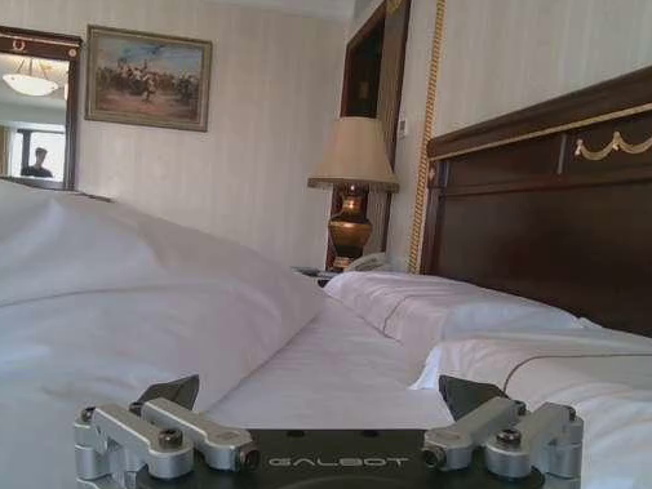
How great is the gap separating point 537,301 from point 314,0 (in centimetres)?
294.1

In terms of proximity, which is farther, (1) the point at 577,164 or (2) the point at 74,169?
(2) the point at 74,169

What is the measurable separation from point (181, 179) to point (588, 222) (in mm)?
2757

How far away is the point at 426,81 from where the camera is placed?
221.1cm

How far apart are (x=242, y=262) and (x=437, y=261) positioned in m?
1.274

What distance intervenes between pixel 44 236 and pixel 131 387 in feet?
0.522

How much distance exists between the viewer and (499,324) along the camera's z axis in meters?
1.072

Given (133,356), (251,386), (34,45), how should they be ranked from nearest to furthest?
1. (133,356)
2. (251,386)
3. (34,45)

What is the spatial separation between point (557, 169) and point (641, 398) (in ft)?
2.863

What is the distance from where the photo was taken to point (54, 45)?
311.1cm

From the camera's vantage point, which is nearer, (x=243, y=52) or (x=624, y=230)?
(x=624, y=230)

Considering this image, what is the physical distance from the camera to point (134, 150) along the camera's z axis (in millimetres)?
3323

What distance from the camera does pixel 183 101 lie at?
337.0 cm

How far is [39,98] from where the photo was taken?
10.280 ft

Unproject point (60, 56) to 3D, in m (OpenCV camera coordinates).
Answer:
(-1.678, -1.191, 3.138)

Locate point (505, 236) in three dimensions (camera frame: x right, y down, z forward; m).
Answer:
(0.512, -0.021, 1.483)

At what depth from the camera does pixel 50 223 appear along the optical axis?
449mm

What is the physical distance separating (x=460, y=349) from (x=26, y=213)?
1.979 ft

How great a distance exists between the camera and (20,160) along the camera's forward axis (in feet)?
10.279

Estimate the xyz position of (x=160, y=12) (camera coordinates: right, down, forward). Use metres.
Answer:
(-1.083, -1.521, 3.312)

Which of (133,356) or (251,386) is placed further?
(251,386)

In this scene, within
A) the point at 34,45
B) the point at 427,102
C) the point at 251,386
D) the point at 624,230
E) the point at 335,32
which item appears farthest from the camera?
the point at 335,32

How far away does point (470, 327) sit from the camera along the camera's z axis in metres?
1.061
